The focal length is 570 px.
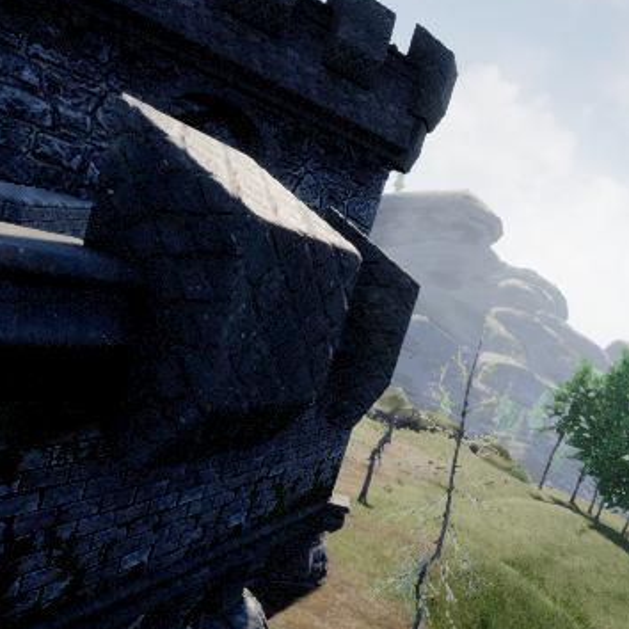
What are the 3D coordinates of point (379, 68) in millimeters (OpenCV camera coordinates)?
(1756, -6052, 14825)

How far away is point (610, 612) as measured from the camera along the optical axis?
23.4m

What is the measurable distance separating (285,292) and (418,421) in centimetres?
6002

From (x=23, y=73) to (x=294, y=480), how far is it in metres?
10.6

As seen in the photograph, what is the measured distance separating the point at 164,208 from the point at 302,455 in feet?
11.2

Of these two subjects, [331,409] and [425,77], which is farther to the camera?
[425,77]

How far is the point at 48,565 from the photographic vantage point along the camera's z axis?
4023 mm

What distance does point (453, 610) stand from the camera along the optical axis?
17774 millimetres

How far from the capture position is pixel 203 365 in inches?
146

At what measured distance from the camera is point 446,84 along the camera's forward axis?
51.7 feet

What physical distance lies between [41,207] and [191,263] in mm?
5384

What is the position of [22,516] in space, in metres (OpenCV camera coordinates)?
(-1.76, 1.27, 3.76)

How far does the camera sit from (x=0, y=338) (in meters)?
3.26

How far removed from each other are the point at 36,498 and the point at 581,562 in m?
31.0

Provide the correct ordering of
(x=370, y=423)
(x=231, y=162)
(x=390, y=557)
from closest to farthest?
(x=231, y=162) → (x=390, y=557) → (x=370, y=423)

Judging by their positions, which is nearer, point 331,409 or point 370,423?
point 331,409

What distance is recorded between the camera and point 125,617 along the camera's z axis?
4.89 metres

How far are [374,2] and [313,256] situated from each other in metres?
12.5

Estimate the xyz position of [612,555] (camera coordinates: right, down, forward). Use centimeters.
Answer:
(1671, 1356, 2845)

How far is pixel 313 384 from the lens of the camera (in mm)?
4618

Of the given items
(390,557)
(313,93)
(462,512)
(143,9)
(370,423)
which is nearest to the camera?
(143,9)

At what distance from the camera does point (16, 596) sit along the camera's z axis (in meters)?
3.89
